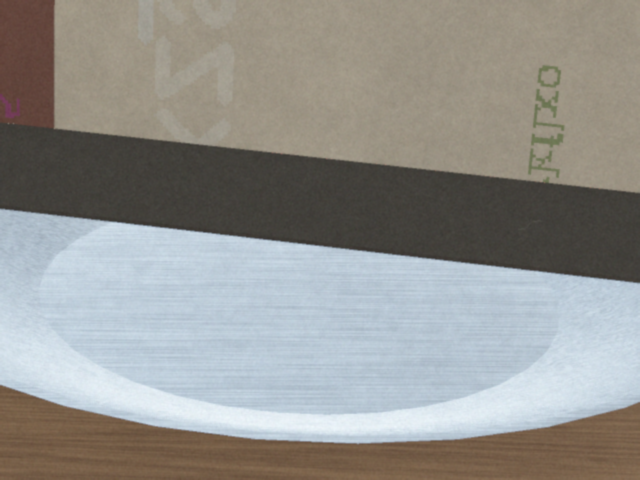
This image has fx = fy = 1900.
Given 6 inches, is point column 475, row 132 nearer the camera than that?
no
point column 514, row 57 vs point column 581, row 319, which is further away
point column 581, row 319
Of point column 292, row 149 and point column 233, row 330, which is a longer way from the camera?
point column 233, row 330
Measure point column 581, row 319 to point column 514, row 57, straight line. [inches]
11.1 inches
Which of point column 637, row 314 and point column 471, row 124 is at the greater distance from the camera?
point column 637, row 314
